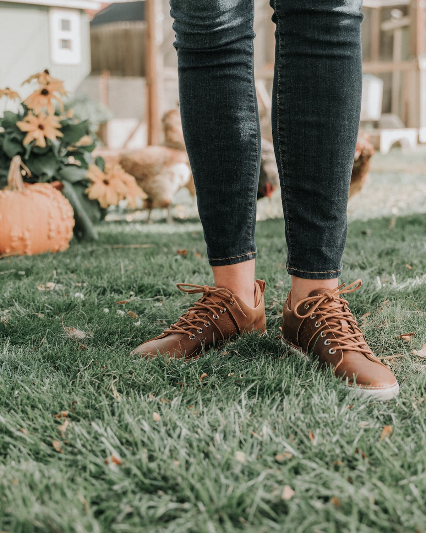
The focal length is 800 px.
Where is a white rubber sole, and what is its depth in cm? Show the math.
Pixel: (356, 388)
Endpoints: (281, 342), (395, 397)
Apparent size = sqrt((395 - 281)^2 + (397 - 342)^2) = 127 px
Actual size: about 17.1 cm
Distance = focal length * actual size / apparent size = 800 * 17.1 / 127 = 107.7 cm
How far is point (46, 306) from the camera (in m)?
1.492
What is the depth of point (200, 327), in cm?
123.7
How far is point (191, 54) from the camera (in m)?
1.196
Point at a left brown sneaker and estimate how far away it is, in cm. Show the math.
Pixel: (336, 341)
Endpoints: (289, 293), (392, 397)
Apparent size = sqrt((392 - 289)^2 + (397 - 293)^2) = 146 px
Actual size: about 21.5 cm
Distance = focal length * actual size / apparent size = 800 * 21.5 / 146 = 117.8 cm
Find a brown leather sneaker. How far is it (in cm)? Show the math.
Pixel: (207, 323)
Endpoints: (131, 354), (263, 297)
Apparent size = sqrt((263 - 131)^2 + (354 - 297)^2) = 144 px
Actual size: about 22.6 cm
Distance = focal length * actual size / apparent size = 800 * 22.6 / 144 = 125.6 cm
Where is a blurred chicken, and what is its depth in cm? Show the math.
Pixel: (161, 166)
Endpoints: (148, 221), (173, 109)
Apparent size = sqrt((173 - 148)^2 + (221 - 109)^2) = 115 px
Actual size: about 42.2 cm
Distance = focal length * actual size / apparent size = 800 * 42.2 / 115 = 293.6 cm
